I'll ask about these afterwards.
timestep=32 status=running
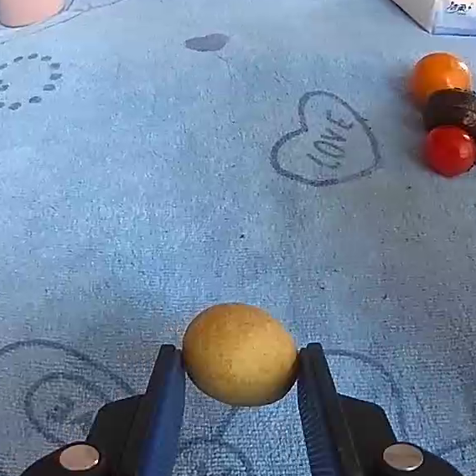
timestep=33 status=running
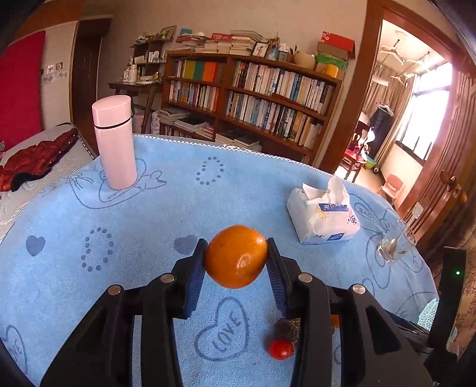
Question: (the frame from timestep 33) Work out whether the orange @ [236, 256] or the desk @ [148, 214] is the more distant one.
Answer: I'd go with the desk.

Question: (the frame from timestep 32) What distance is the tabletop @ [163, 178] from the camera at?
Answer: Its depth is about 24.2 centimeters.

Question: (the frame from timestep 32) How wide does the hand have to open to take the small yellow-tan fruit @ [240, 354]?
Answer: Approximately 2.7 centimeters.

